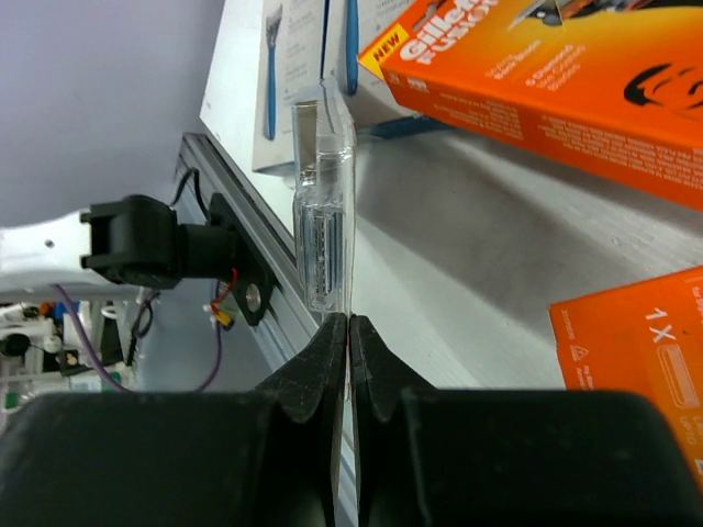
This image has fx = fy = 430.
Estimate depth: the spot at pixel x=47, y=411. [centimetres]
3.3 centimetres

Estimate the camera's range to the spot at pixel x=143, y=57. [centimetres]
60.5 centimetres

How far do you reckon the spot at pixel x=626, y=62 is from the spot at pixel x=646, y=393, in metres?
0.105 metres

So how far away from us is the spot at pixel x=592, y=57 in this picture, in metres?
0.143 metres

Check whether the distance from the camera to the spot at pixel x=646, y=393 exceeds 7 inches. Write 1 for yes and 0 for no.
0

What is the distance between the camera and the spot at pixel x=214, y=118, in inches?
23.4 inches

